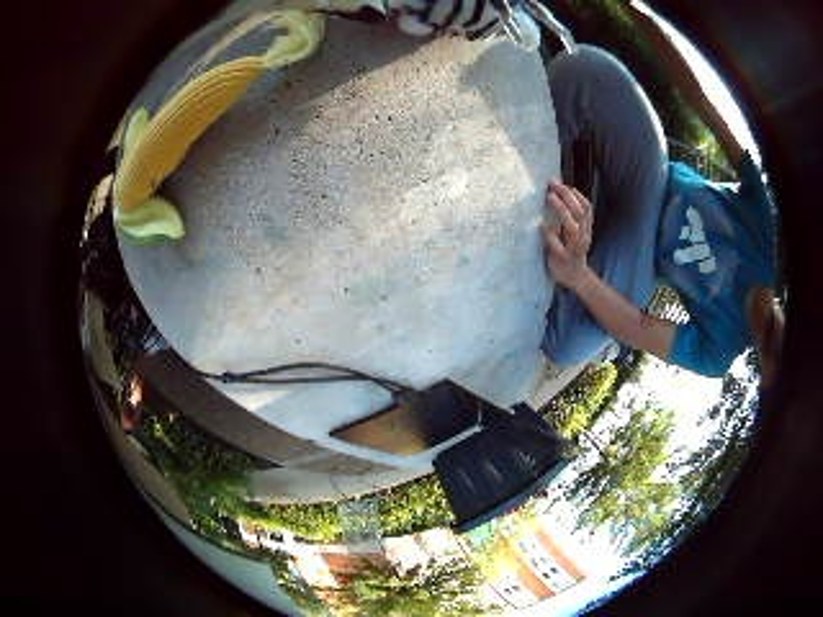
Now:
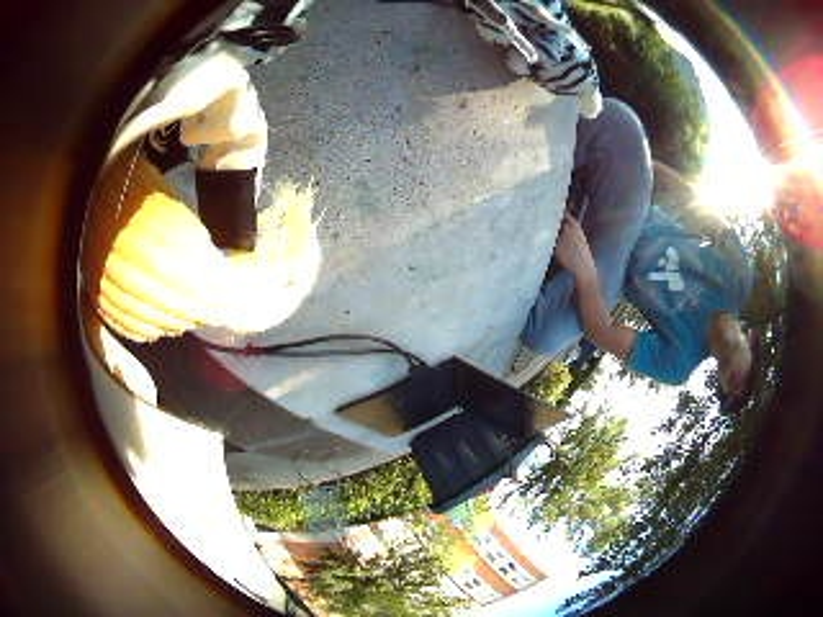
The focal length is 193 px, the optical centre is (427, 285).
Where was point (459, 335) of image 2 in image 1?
[447, 355]
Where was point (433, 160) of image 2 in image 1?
[330, 167]
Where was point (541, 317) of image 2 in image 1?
[562, 320]
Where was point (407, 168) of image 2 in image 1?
[303, 185]
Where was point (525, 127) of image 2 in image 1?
[460, 91]
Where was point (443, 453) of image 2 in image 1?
[466, 473]
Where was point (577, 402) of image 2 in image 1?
[625, 397]
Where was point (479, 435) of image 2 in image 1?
[504, 454]
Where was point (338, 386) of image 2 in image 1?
[323, 411]
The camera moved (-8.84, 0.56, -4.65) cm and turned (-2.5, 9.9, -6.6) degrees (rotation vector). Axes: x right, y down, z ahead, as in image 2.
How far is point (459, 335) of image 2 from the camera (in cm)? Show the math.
Same point in image 1: (447, 355)
Lens distortion: small
Corrected for the turn = (447, 355) rotated by (2.5, -9.9, 6.6) degrees = (406, 346)
Shift in x = 406 − 459 = -53 px
Pixels from centre = 406 − 427 = -21 px
Depth = (focal length × move right − pixels from centre × move ahead) / shift = (193 × (-8.84) − (-21) × (-4.65)) / (-53) = (-1706.12 − 97.65) / (-53) = -1803.77 / (-53) = 34.0 cm
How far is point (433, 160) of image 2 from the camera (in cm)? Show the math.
Same point in image 1: (330, 167)
Lens distortion: too large to triangulate
Depth by eye ≈ 15.3 cm
